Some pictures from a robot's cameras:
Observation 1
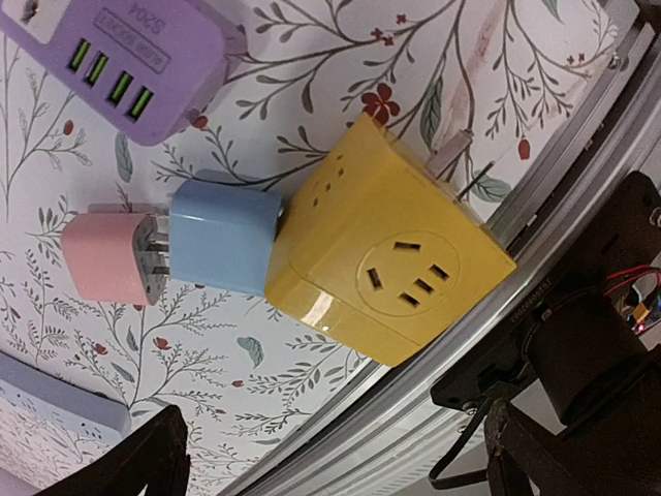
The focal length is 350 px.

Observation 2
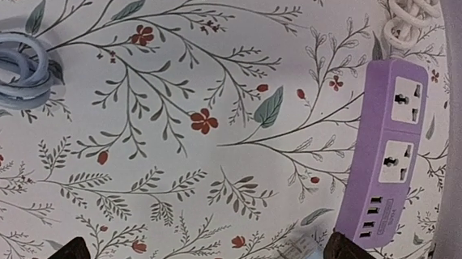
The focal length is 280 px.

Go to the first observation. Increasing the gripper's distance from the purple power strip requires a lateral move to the right.
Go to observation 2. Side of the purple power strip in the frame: right.
